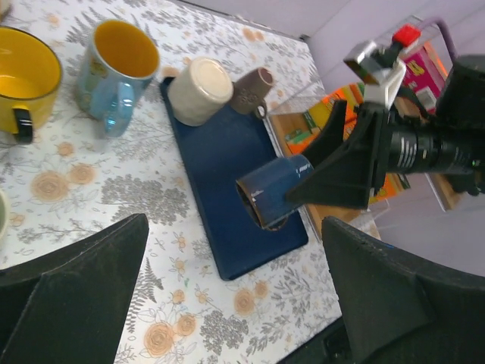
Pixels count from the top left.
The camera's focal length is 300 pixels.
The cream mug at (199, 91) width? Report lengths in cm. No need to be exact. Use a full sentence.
To grasp the cream mug at (199, 91), the gripper must open about 11 centimeters.

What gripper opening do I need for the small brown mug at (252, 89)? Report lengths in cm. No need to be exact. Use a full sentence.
The real width of the small brown mug at (252, 89) is roughly 6 centimeters.

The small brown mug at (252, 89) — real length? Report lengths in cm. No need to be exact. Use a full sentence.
The length of the small brown mug at (252, 89) is about 10 centimeters.

